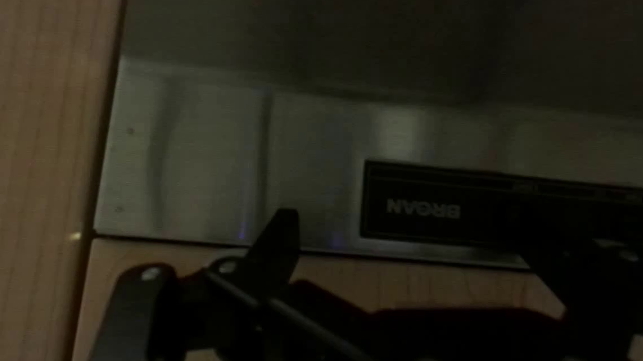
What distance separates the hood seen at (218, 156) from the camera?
roughly 15.7 cm

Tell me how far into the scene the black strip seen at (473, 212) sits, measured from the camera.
roughly 16.3 cm

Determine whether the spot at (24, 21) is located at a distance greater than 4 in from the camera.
yes

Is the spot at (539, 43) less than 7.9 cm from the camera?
no

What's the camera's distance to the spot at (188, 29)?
roughly 15.9 cm

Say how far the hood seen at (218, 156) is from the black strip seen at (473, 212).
roughly 10.1 cm

